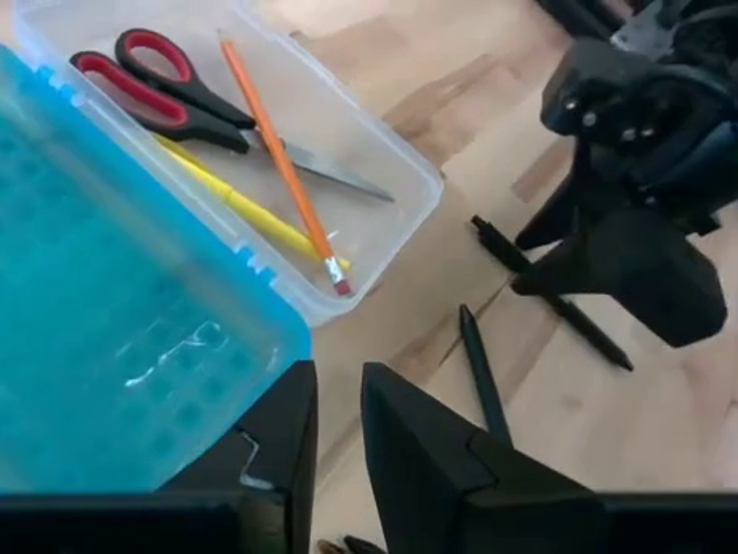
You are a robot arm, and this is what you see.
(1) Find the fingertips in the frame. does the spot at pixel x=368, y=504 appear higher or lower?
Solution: In the frame, the spot at pixel x=368, y=504 appears lower than the fingertips.
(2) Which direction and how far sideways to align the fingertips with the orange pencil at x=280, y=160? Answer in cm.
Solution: Just about 1.8 cm to the left.
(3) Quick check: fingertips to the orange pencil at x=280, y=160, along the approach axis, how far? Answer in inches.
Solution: That'd be 8.7 in.
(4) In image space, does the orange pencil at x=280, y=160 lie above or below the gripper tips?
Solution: The orange pencil at x=280, y=160 appears above the gripper tips in the image.
